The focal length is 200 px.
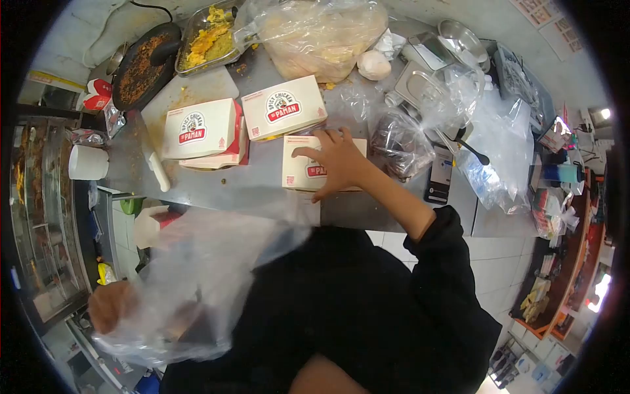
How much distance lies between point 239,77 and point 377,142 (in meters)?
0.394

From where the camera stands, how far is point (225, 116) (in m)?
0.339

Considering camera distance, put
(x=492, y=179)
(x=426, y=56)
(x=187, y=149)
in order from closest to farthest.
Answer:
(x=187, y=149) < (x=426, y=56) < (x=492, y=179)

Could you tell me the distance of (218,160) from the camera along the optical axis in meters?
0.402

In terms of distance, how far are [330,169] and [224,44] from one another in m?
0.504

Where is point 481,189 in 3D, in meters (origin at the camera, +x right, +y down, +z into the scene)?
(0.502, -0.020, 0.445)

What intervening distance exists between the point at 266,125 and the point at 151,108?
0.456m

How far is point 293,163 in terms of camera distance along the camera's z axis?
0.407 m

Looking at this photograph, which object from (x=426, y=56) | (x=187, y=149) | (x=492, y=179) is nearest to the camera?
(x=187, y=149)

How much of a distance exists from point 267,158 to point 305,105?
0.165 metres

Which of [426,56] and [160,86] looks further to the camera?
[160,86]

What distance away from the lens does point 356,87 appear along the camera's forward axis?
1.471ft

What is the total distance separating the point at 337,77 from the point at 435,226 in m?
0.389

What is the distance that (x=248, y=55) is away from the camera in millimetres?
442

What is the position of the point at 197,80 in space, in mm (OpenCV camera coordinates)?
(-337, -338, 445)

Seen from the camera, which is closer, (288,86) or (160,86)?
(288,86)

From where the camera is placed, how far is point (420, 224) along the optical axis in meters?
0.302

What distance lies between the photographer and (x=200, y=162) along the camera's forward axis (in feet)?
1.340

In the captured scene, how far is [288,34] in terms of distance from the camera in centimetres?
33.8

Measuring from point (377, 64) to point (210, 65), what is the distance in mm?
428

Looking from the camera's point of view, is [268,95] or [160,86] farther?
[160,86]

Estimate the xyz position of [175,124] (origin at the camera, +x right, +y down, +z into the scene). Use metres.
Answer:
(-0.294, -0.154, 0.337)

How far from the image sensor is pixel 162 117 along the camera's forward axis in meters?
0.453
